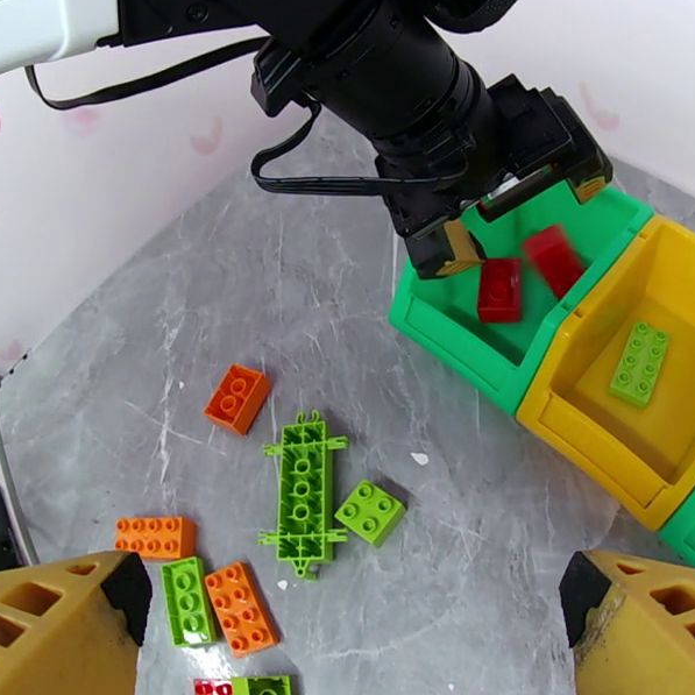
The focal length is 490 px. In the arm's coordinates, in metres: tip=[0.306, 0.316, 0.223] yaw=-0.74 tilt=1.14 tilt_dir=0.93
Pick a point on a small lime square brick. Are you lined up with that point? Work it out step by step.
Small lime square brick: pixel (369, 511)
Going straight down, the gripper lands at: (436, 631)
Error right in the picture ≈ -0.035 m
Error up in the picture ≈ 0.079 m
Picture right, in the arm's axes = (cos(yaw), sin(yaw)) = (cos(-0.74), sin(-0.74)) = (0.738, -0.674)
Picture up, in the arm's axes = (-sin(yaw), cos(yaw)) = (0.674, 0.738)
Move = error right · picture right + error up · picture up = -0.035 · (0.738, -0.674) + 0.079 · (0.674, 0.738) = (0.027, 0.082) m
New position = tip + move = (0.306, 0.316) + (0.027, 0.082) = (0.333, 0.398) m
Length of the move = √(0.027² + 0.082²) = 0.086 m
Lined up (within 0.02 m)? 0.086 ≥ 0.02, so no
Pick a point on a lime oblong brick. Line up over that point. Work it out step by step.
Lime oblong brick: pixel (185, 590)
Going straight down, the gripper lands at: (436, 631)
Error right in the picture ≈ -0.171 m
Error up in the picture ≈ 0.028 m
Picture right, in the arm's axes = (cos(yaw), sin(yaw)) = (cos(-0.74), sin(-0.74)) = (0.738, -0.674)
Picture up, in the arm's axes = (-sin(yaw), cos(yaw)) = (0.674, 0.738)
Move = error right · picture right + error up · picture up = -0.171 · (0.738, -0.674) + 0.028 · (0.674, 0.738) = (-0.107, 0.136) m
New position = tip + move = (0.306, 0.316) + (-0.107, 0.136) = (0.199, 0.452) m
Length of the move = √((-0.107)² + 0.136²) = 0.173 m
Lined up already (within 0.02 m)? 0.173 ≥ 0.02, so no
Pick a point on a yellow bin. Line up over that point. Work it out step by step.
Yellow bin: pixel (669, 281)
Going straight down, the gripper lands at: (436, 631)
Error right in the picture ≈ 0.211 m
Error up in the picture ≈ 0.209 m
Picture right, in the arm's axes = (cos(yaw), sin(yaw)) = (cos(-0.74), sin(-0.74)) = (0.738, -0.674)
Picture up, in the arm's axes = (-sin(yaw), cos(yaw)) = (0.674, 0.738)
Move = error right · picture right + error up · picture up = 0.211 · (0.738, -0.674) + 0.209 · (0.674, 0.738) = (0.297, 0.012) m
New position = tip + move = (0.306, 0.316) + (0.297, 0.012) = (0.603, 0.328) m
Length of the move = √(0.297² + 0.012²) = 0.297 m
Lined up already (within 0.02 m)? 0.297 ≥ 0.02, so no
